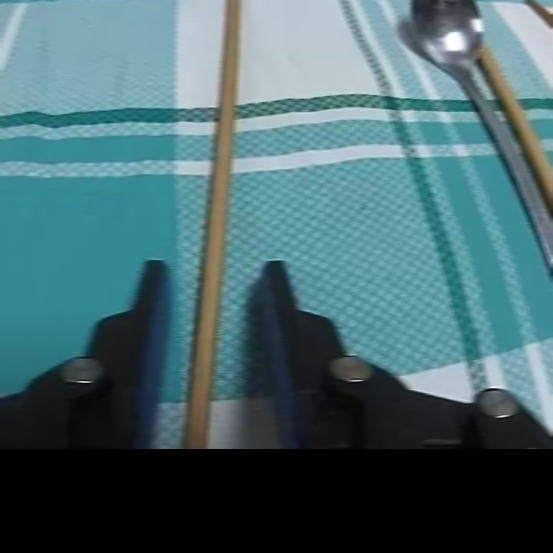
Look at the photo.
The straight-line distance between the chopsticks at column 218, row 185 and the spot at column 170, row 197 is 0.6 inches.
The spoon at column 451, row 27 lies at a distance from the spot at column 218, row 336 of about 5.9 inches.
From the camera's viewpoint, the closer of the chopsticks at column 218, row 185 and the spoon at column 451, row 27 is the chopsticks.
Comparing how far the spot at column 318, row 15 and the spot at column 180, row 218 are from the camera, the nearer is the spot at column 180, row 218.
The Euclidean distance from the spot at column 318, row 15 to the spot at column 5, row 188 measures 5.7 inches.
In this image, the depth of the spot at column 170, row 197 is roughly 5.6 inches.
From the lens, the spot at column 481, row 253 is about 5.6 inches away.
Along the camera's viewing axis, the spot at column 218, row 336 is 4.8 inches out.
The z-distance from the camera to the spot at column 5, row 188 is 5.3 inches.
